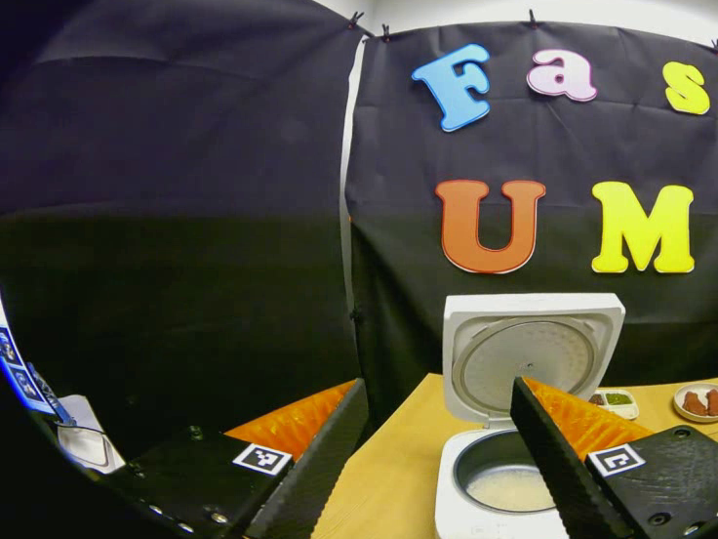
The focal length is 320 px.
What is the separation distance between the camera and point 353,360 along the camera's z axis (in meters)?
1.00

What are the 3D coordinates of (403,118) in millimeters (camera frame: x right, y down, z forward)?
(109, -525, 852)

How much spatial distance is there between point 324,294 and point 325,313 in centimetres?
6.6

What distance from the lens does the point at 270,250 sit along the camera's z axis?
0.78m

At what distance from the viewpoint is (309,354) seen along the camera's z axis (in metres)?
0.89

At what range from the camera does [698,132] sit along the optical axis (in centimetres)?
39.0

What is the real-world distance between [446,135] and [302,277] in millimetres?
616

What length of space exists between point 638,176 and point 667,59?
0.54 metres

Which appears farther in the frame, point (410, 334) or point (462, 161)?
point (410, 334)

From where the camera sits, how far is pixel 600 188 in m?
0.61

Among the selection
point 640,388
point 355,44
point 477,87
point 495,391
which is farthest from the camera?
point 355,44

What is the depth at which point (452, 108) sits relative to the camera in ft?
2.56

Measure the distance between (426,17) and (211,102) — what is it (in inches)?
32.38

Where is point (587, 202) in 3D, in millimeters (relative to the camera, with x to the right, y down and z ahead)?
(593, -201, 640)

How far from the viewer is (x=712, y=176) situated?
0.40m

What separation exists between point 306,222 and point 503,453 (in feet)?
2.48

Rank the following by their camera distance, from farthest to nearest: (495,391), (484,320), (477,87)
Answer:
(477,87), (495,391), (484,320)

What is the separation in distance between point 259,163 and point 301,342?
550 millimetres

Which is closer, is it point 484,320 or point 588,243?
point 484,320

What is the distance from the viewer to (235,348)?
73.5 centimetres

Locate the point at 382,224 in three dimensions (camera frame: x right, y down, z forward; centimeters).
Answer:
(6.8, -15.1, 91.2)

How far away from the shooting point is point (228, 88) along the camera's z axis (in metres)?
0.61

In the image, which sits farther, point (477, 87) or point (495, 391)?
point (477, 87)
